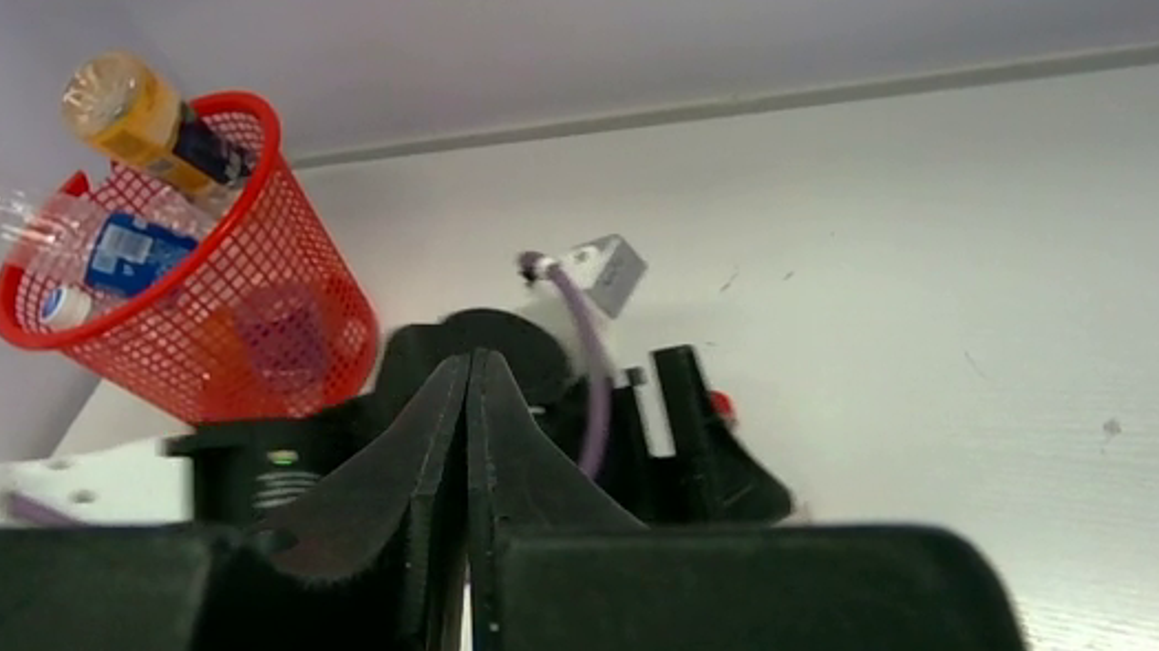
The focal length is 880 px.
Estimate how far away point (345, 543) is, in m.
0.07
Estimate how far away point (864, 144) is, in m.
0.68
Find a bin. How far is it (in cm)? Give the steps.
Pixel: (237, 323)
Endpoints: (62, 352), (321, 224)
Span in the image = √((321 − 62)² + (352 − 224)²) = 289 px
Real span ≈ 20.2 cm
Distance = focal length × real span / span in the image = 880 × 20.2 / 289 = 61.5 cm
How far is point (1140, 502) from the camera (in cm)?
43.5
